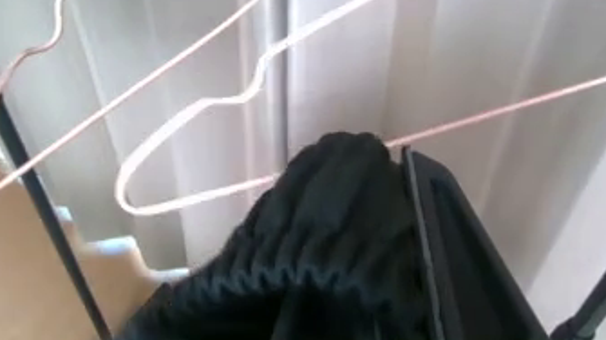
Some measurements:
Input: Need the farther of the surface at (568, 64) and the surface at (64, 82) from the camera.
Output: The surface at (64, 82).
Input: What's the depth of the surface at (230, 20) in this frame?
Output: Approx. 0.805 m.
Input: whats closer to the camera the surface at (94, 160) or the surface at (15, 0)
Output: The surface at (15, 0).
